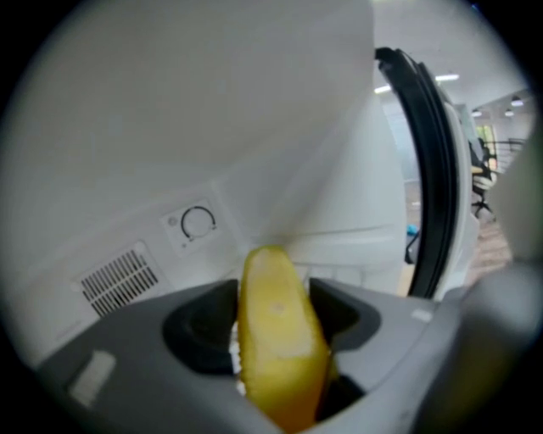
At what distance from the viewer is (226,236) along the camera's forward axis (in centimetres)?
16.0

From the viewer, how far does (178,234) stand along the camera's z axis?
116mm

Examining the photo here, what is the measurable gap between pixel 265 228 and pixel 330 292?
0.12 meters

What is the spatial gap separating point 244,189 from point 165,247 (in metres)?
0.11

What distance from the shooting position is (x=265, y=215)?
0.532ft

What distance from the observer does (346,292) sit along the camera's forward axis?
0.06 m

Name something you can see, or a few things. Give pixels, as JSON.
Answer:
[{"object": "yellow corn", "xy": [280, 348]}]

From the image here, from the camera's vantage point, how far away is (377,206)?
93mm

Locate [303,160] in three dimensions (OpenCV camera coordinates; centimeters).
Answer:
(2.8, -5.1, 10.8)

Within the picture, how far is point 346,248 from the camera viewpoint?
0.12 m

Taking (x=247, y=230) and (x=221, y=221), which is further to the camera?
(x=247, y=230)

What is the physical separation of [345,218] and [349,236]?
2.1 centimetres

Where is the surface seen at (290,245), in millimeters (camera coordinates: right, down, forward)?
(24, 37, 162)

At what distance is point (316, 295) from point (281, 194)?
10.3 cm

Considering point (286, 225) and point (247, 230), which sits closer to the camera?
point (286, 225)

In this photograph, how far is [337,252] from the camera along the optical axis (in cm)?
13.0

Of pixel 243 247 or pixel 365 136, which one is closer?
pixel 365 136

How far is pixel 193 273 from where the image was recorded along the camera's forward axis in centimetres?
12.1
